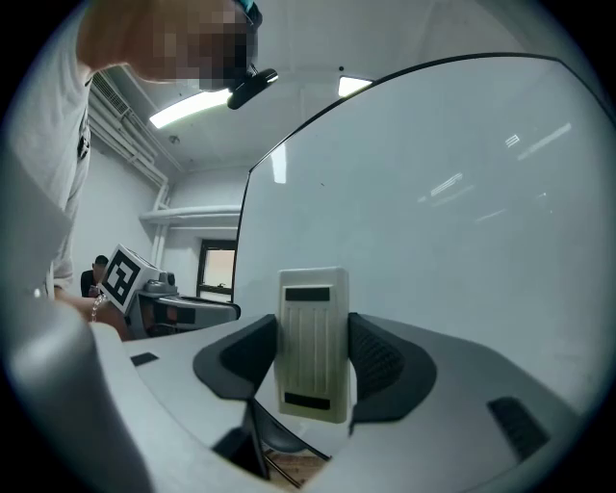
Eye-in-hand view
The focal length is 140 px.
Give a pixel on an eraser, and its distance along the optical axis in cm. -> (313, 332), 8 cm
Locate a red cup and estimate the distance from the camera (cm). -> I can't answer that: there isn't a red cup in the photo.
30 cm: is pixel (402, 306) farther than that from the camera? Answer yes or no. -> No.
Is pixel (203, 318) or pixel (260, 258) the nearer one? -> Pixel (203, 318).
